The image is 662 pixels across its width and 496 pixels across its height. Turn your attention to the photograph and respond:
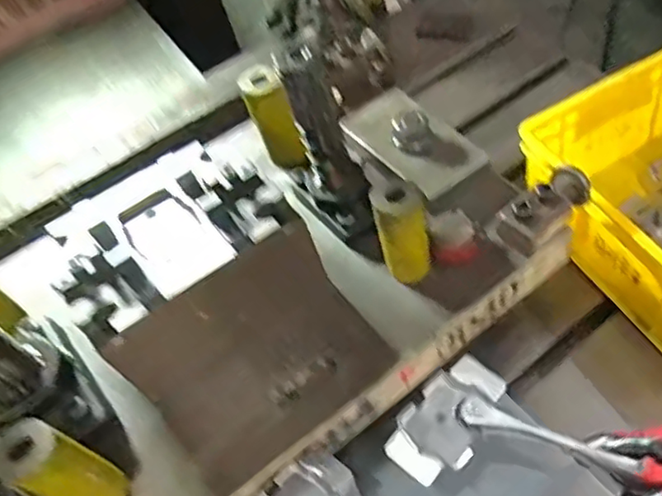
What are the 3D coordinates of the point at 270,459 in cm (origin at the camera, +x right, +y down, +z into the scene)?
(-4.5, 16.9, 50.1)

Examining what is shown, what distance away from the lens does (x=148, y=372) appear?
21.13 inches

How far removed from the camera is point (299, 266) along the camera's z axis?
1.886 feet

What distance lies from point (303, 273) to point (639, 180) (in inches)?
18.34

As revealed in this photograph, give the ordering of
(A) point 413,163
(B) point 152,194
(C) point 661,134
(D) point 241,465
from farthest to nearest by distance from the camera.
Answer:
(C) point 661,134 > (A) point 413,163 > (B) point 152,194 > (D) point 241,465

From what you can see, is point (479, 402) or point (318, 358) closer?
point (479, 402)

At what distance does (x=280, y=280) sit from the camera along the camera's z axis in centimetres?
57.4

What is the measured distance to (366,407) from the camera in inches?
20.50

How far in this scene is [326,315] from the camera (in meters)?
0.564

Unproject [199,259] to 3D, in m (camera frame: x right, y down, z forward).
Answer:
(-0.098, 0.011, 0.518)

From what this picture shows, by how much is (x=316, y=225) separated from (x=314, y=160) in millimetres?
73

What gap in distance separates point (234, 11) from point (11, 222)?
0.546 m

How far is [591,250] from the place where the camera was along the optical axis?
25.88 inches

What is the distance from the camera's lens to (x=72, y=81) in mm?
1256

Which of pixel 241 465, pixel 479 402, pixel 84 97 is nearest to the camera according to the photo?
pixel 479 402

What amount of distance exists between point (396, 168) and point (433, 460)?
0.322 meters

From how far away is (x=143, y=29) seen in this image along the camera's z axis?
49.68 inches

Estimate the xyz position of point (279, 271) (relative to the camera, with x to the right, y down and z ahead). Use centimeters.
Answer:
(-4.1, 2.3, 57.5)

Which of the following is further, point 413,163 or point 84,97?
point 84,97

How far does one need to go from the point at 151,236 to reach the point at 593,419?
0.435m

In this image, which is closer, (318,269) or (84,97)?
(318,269)

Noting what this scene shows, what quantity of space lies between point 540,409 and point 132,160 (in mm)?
618

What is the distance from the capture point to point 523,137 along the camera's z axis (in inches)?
26.21
